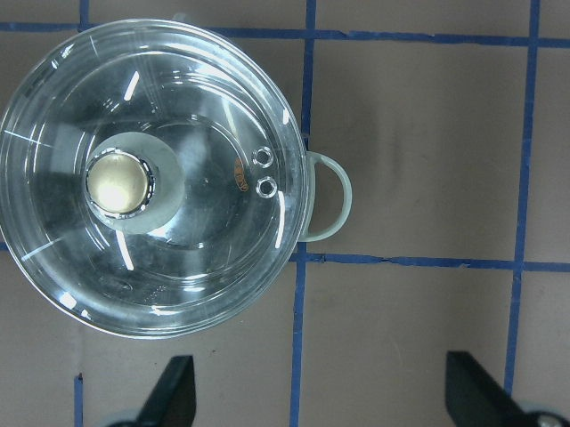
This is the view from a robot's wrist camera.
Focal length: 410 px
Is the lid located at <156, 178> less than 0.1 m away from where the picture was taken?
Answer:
no
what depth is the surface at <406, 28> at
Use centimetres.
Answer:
Roughly 43.3 cm from the viewpoint.
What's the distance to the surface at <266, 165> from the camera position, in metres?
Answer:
Roughly 0.302 m.
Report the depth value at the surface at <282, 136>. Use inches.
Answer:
I'd say 12.6 in.
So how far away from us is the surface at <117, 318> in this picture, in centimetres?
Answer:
Depth: 33.2 cm.
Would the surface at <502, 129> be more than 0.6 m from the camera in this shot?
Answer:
no
